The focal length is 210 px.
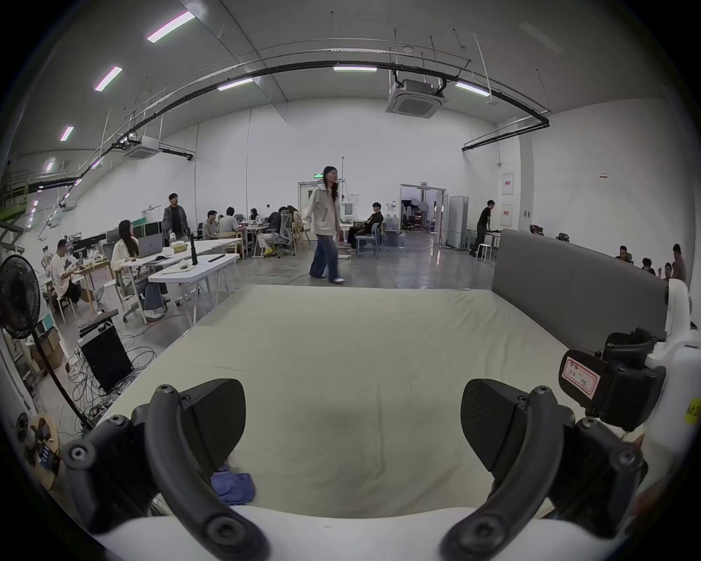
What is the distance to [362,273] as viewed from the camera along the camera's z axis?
3.649 metres

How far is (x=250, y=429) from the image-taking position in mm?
437

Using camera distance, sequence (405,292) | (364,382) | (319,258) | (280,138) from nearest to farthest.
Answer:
(364,382) → (405,292) → (319,258) → (280,138)

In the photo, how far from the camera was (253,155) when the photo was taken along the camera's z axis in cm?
608.4

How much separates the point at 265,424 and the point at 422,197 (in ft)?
27.643

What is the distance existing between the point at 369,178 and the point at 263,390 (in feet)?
23.431

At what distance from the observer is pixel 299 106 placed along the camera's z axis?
5536 mm

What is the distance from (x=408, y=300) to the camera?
1301 millimetres

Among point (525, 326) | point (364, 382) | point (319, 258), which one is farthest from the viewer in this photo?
point (319, 258)

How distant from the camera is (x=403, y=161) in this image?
631.2 centimetres

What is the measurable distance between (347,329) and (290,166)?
7.101 m

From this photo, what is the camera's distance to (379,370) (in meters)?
0.703

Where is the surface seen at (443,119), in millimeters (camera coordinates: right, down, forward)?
(3444, -5984, 5678)

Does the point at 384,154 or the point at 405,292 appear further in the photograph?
the point at 384,154

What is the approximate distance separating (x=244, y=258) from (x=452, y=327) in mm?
4954

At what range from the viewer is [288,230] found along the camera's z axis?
15.302 feet

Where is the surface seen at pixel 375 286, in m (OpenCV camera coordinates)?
(0.363, 0.081, 3.042)

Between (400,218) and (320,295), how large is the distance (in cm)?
631.3

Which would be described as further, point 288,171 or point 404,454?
point 288,171

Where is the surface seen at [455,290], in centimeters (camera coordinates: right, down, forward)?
(79.9, 7.5, 145.4)

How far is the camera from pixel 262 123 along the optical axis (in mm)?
5676

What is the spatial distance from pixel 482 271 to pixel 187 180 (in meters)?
10.618
